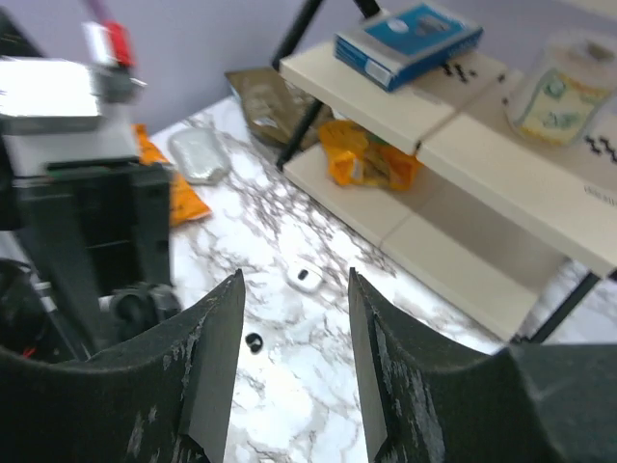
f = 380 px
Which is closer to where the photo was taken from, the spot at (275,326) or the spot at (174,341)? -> The spot at (174,341)
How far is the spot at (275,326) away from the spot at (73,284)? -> 14.7 in
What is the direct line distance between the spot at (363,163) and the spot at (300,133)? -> 5.6 in
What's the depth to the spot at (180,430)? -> 3.0 in
